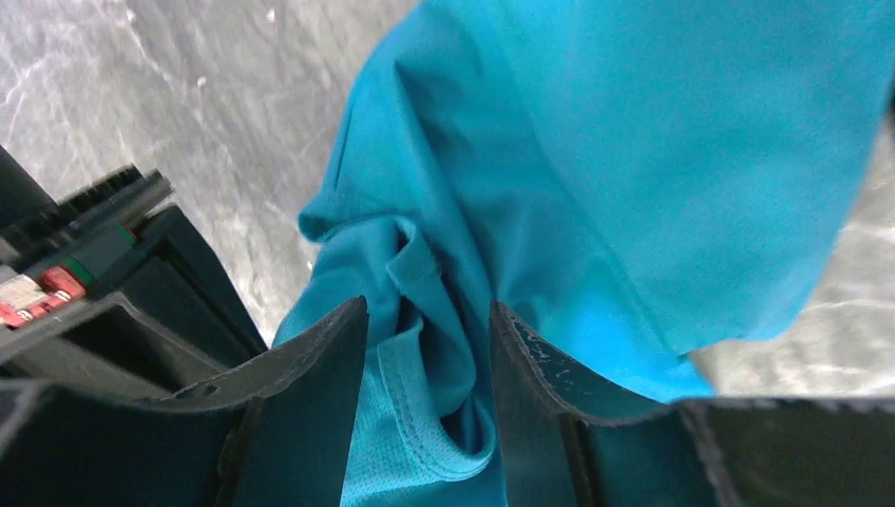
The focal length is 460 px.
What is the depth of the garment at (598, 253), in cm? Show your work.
Actual span ≈ 18.0 cm
Edge pixels: (320, 253), (829, 253)
Apparent span = 829 − 320 = 509 px
Distance from the camera = focal length × actual span ÷ apparent span = 460 × 18.0 ÷ 509 = 16.3 cm
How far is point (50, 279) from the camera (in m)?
0.10
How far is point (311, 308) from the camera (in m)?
0.17
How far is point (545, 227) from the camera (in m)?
0.17
